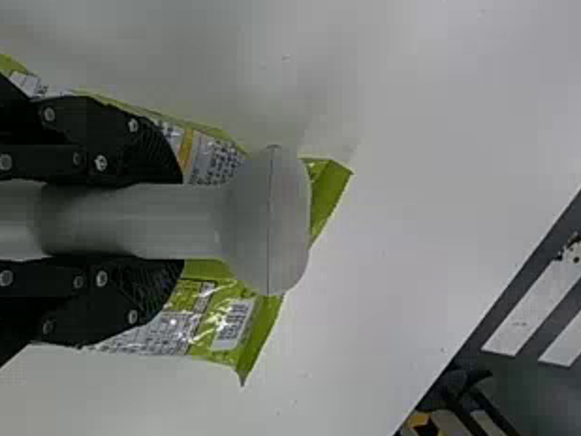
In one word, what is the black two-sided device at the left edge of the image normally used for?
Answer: Grasping
Between the spot at pixel (157, 149) and the spot at pixel (256, 410), which is at greater depth? Tell me briefly.
Answer: The spot at pixel (256, 410) lies farther out.
Compare the spot at pixel (143, 17) with the bag seen at (230, 324): which one is closer to the camera? Tell me briefly.
Answer: Pretty sure it's the spot at pixel (143, 17).
Is it the case that the spot at pixel (393, 25) is closer to the camera than the spot at pixel (62, 410)? (yes/no)
Answer: yes
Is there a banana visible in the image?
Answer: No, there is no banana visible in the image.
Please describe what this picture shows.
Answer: A black gripper surrounds a pale grey, rounded-end object above a green printed package on a white surface, with dark structures at the lower right.
I'd like to know the distance between the spot at pixel (256, 410) and the spot at pixel (62, 410). Tell me briefly.
Answer: About 0.168m.
